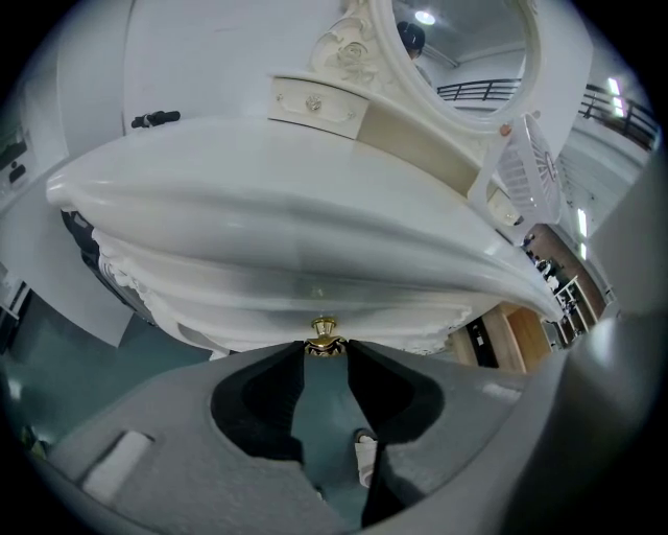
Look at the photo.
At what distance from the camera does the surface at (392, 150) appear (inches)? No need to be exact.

about 11 inches

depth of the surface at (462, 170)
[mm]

about 267 millimetres

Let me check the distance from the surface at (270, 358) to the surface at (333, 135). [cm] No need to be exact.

about 32 centimetres

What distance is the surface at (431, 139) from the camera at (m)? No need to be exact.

about 0.23 metres

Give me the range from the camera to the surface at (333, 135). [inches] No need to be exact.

about 9 inches

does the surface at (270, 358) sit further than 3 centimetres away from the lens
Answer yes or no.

yes

